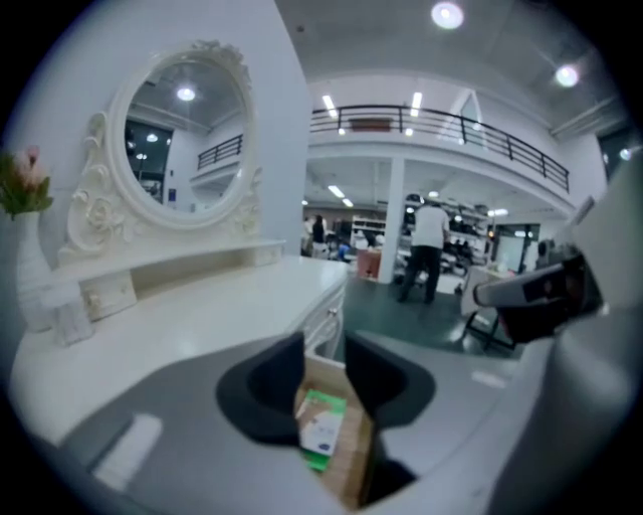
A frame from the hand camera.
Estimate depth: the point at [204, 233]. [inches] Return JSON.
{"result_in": 16.3}
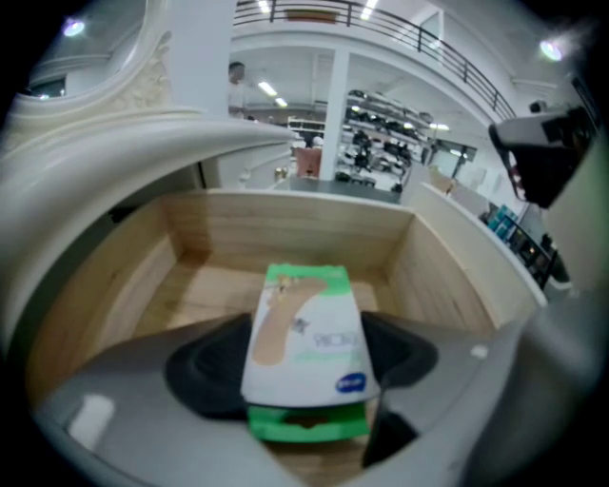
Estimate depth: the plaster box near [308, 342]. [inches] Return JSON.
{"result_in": 2.8}
